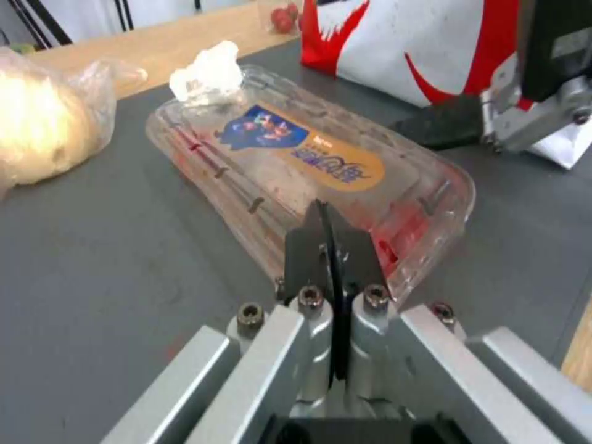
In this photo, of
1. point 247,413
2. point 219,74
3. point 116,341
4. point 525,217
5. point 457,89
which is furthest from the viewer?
point 219,74

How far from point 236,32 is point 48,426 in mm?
487

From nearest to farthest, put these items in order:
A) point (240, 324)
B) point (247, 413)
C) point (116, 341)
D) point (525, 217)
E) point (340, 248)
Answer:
point (247, 413)
point (240, 324)
point (340, 248)
point (116, 341)
point (525, 217)

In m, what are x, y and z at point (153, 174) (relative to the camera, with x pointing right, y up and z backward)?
(-0.112, 0.029, -0.234)

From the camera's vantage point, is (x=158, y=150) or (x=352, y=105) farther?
(x=352, y=105)

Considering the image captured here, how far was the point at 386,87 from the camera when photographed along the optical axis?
11.81 inches

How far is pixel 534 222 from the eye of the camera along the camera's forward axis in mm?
193

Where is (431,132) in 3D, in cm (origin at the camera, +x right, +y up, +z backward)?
(9.5, 4.8, -20.9)

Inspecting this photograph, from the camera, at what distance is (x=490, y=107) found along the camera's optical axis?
18.1 centimetres

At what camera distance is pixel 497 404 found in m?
0.063

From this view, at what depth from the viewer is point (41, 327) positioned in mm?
151

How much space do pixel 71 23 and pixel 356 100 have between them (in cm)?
313.2

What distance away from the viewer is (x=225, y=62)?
11.25 inches

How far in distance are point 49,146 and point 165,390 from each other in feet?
0.752

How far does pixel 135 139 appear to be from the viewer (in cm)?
27.1

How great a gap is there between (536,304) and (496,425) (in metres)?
0.128

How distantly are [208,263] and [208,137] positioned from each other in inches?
3.29

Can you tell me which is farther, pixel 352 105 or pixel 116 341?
pixel 352 105

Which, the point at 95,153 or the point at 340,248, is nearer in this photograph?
the point at 340,248

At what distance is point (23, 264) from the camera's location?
0.178 m

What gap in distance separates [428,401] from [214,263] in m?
0.129

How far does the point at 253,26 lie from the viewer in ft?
1.735

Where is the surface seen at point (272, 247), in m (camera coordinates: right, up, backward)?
(-0.013, -0.010, -0.170)
